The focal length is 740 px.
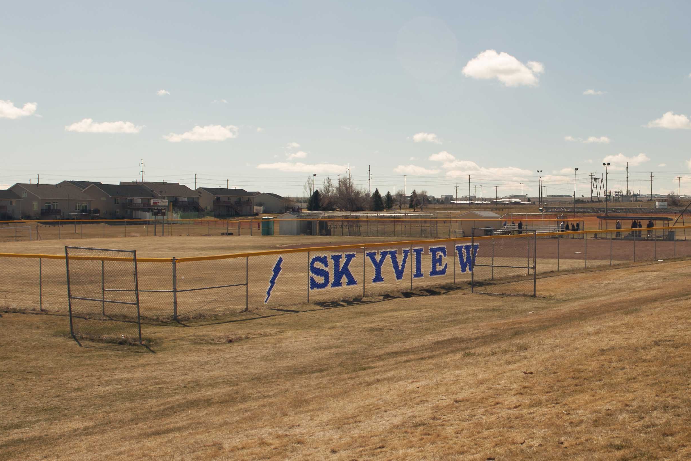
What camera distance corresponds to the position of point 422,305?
25429 mm

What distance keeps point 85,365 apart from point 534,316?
1147 centimetres

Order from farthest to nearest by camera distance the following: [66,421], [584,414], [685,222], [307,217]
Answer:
[307,217], [685,222], [66,421], [584,414]

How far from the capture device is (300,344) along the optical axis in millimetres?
19738

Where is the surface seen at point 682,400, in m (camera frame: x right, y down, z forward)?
(4.55, 2.33, 9.33)

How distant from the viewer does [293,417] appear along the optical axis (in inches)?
489

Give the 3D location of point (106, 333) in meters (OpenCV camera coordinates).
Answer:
(-6.38, 2.94, 23.07)

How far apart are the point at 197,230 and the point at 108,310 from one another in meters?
48.7

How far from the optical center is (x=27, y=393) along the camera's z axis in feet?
54.9

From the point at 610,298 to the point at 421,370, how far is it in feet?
39.3

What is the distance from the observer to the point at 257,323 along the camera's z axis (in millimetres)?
23790

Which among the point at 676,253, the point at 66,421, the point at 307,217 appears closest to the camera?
the point at 66,421

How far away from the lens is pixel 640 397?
9.87 metres

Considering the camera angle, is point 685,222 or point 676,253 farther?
point 685,222

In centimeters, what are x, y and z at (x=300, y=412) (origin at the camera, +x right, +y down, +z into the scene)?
(-63, 300, 1271)

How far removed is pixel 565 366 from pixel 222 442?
5.61 metres

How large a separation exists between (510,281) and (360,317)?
32.2 ft

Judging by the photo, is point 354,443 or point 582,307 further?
point 582,307

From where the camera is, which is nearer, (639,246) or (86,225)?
(639,246)

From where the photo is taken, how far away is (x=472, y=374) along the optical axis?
13.4m

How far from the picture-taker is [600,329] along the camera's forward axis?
610 inches

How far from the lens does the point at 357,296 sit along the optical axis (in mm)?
28131

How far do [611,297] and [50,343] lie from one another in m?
16.7
